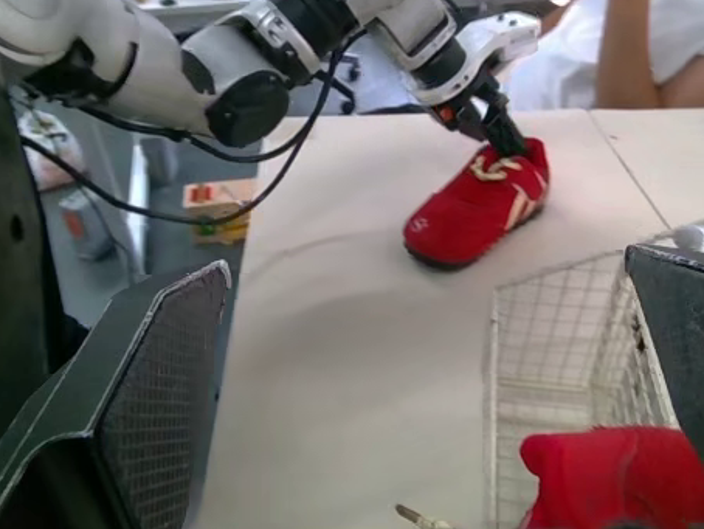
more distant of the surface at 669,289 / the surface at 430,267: the surface at 430,267
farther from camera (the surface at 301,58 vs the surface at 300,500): the surface at 301,58
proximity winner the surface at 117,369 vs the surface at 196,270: the surface at 117,369
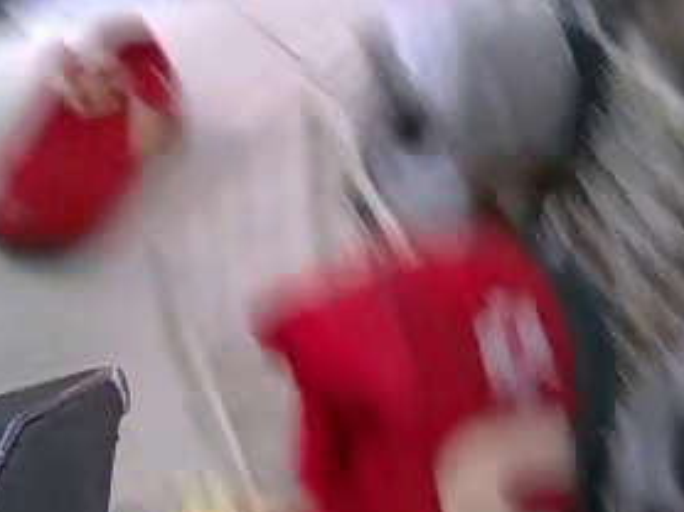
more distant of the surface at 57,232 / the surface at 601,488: the surface at 57,232
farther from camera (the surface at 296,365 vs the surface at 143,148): the surface at 143,148
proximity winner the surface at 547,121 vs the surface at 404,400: the surface at 404,400
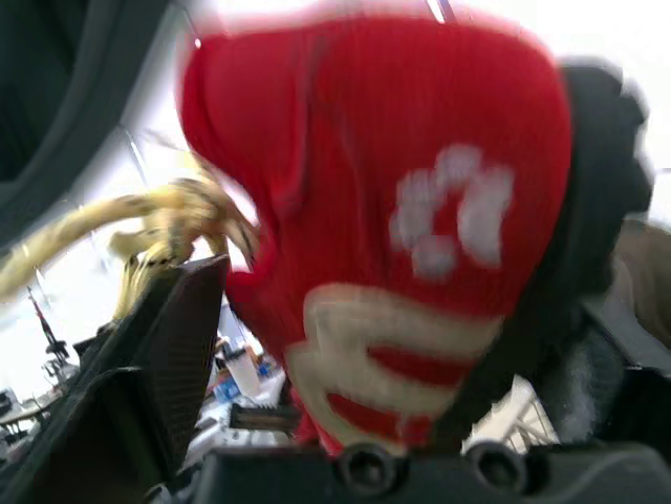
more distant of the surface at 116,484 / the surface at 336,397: the surface at 336,397
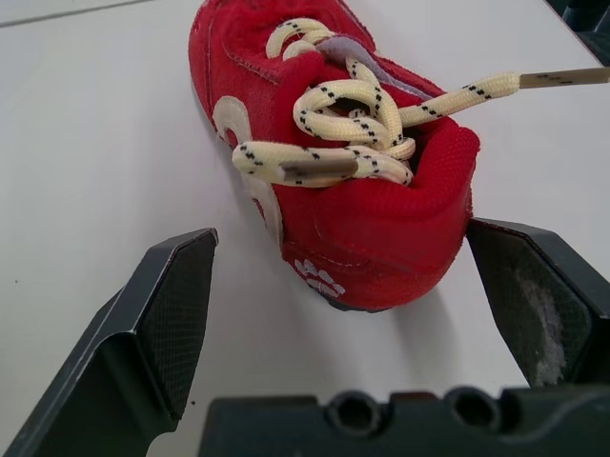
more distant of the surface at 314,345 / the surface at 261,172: the surface at 314,345
